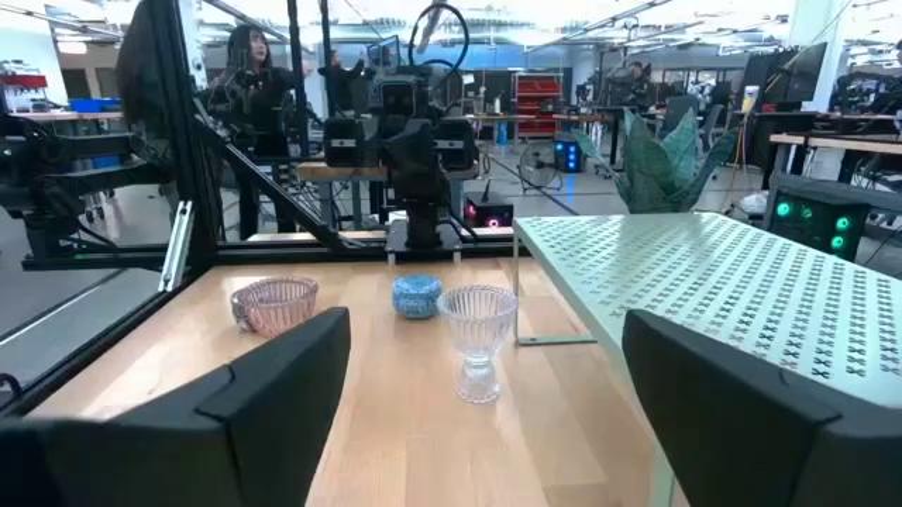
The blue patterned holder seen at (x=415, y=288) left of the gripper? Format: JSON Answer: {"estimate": true}
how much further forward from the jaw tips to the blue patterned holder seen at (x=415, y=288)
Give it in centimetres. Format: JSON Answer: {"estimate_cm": 40.1}
